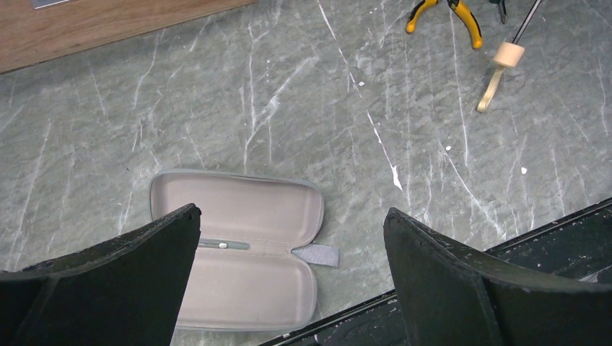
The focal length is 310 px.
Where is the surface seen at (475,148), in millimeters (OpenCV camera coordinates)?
(227, -35, 411)

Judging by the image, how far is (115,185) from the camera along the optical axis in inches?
13.85

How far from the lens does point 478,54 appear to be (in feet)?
1.488

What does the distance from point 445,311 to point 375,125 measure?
341mm

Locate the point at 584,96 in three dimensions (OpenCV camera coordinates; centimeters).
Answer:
(41.1, -11.5, 45.3)

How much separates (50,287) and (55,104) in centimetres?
41.0

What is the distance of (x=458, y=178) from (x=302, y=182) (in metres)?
0.205

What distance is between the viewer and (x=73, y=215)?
339mm

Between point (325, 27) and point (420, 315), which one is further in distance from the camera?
point (325, 27)

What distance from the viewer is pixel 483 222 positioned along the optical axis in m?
0.385

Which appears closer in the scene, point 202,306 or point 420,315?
point 420,315

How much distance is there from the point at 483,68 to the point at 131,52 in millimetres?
484

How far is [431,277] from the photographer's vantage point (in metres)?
0.093

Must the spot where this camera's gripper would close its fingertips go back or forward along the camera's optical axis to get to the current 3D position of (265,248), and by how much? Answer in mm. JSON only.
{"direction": "forward", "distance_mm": 201}

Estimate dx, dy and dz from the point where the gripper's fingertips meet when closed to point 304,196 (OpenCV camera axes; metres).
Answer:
(0.005, 0.007, 0.211)

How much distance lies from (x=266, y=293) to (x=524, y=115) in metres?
0.420

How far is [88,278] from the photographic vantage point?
0.235 ft

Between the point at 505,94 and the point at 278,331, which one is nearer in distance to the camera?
the point at 278,331

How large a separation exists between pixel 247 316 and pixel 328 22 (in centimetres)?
39.4

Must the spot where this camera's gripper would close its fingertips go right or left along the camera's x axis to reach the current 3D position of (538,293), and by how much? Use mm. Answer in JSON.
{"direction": "right", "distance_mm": 45}

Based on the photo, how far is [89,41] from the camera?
0.383m

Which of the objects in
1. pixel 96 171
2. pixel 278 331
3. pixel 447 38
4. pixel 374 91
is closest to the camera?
pixel 278 331

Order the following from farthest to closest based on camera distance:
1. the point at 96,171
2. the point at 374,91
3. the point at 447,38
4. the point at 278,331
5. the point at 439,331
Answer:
the point at 447,38 > the point at 374,91 > the point at 96,171 > the point at 278,331 > the point at 439,331

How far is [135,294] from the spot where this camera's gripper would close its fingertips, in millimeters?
75

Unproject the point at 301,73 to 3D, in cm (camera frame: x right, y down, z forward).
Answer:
(-0.5, -13.6, 41.5)

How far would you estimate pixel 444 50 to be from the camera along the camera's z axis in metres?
0.449

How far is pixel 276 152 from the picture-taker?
382 mm
